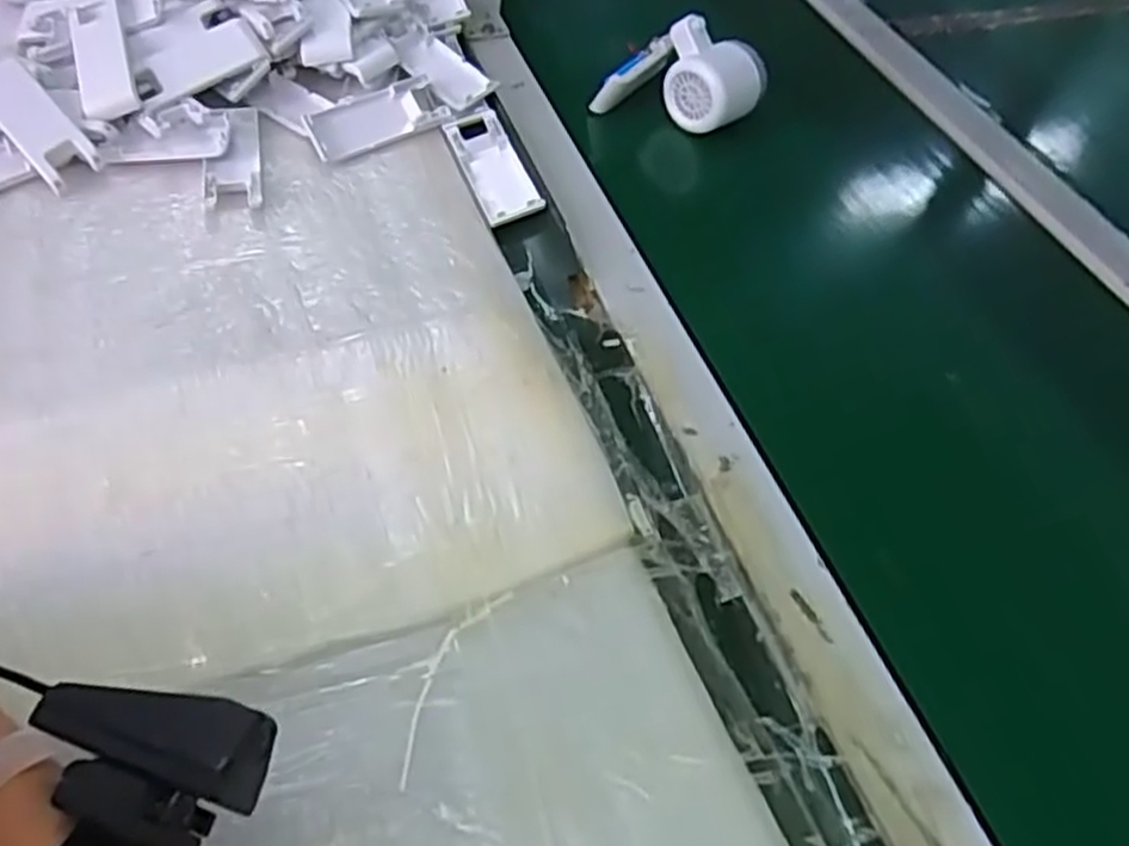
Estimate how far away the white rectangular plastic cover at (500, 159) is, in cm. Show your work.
Endpoints: (467, 114), (520, 220)
True span ≈ 8.2 cm
Span in pixels = √((520 - 467)² + (220 - 114)²) = 119 px
Focal length ≈ 870 px
Distance = focal length × true span / span in pixels = 870 × 8.2 / 119 = 59.9 cm
